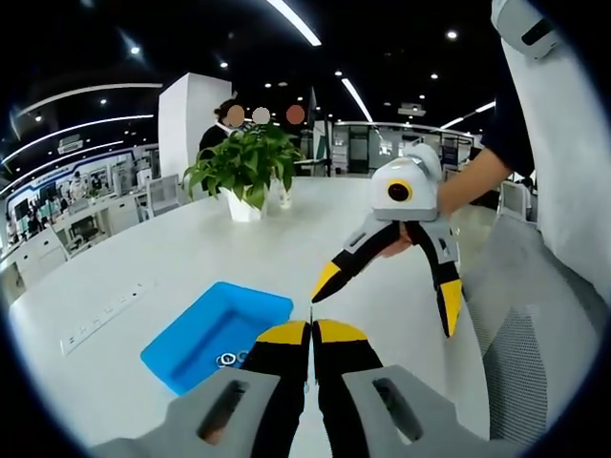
Is the potted plant @ column 243, row 172 or point column 200, row 294 the nearer one?
point column 200, row 294

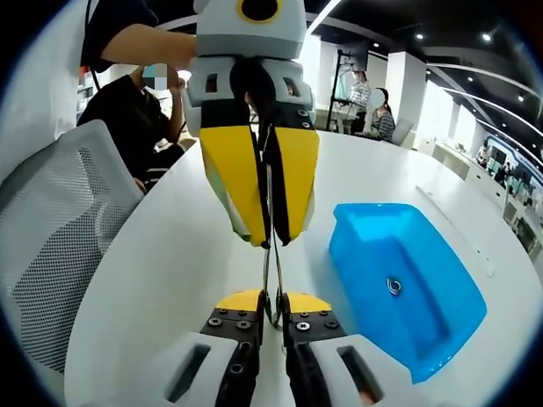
Is point column 352, row 216 or point column 213, row 164 the nearer one?
point column 213, row 164

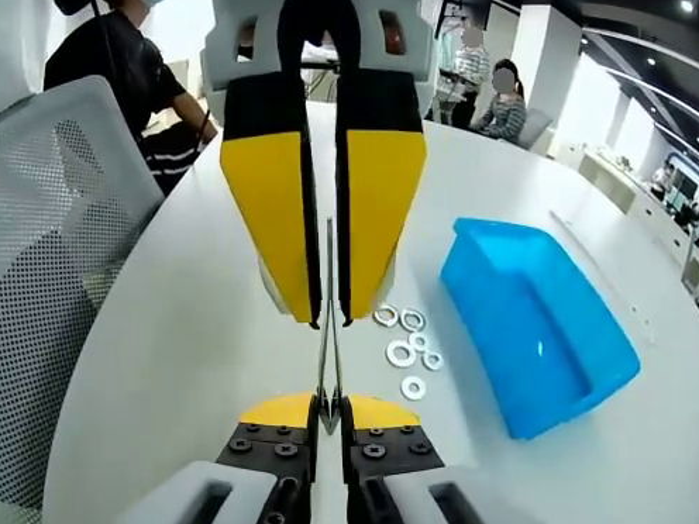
Is point column 227, row 52 or point column 448, row 375 the nearer one?
point column 227, row 52

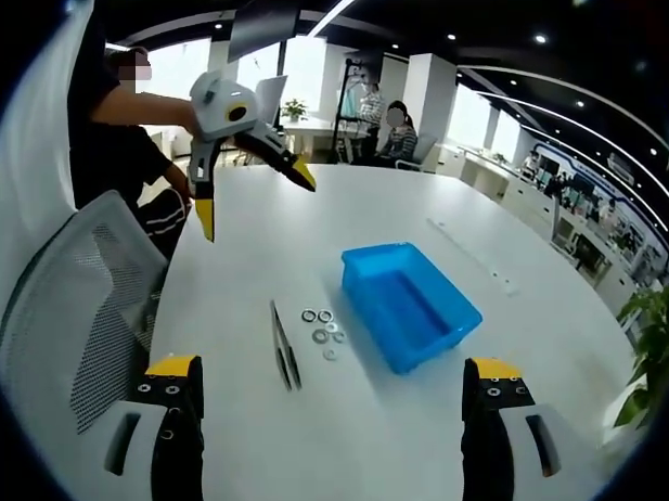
Is point column 458, row 104 or point column 355, row 415 the nearer one?
point column 355, row 415

